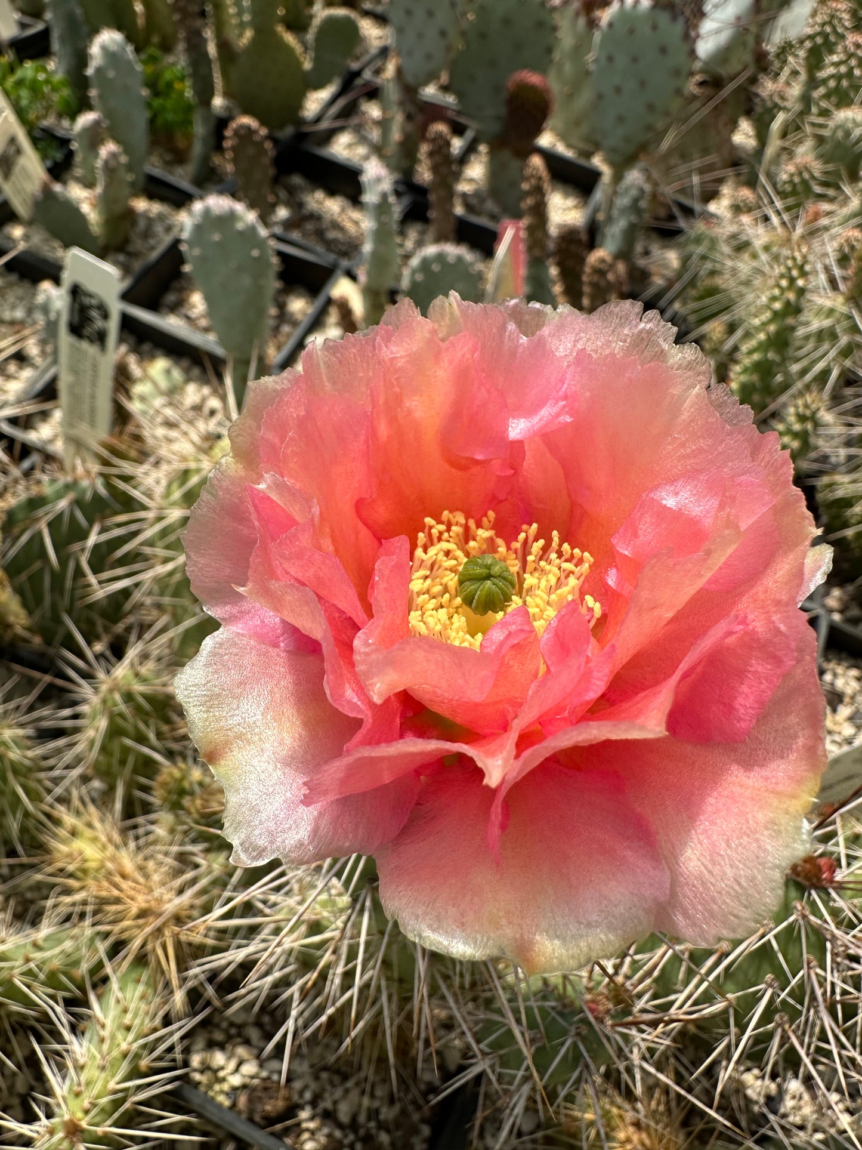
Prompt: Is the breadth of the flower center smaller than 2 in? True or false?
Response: True

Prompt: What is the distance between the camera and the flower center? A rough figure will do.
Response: Roughly 9 in

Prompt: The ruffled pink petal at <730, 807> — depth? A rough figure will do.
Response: Roughly 8 in

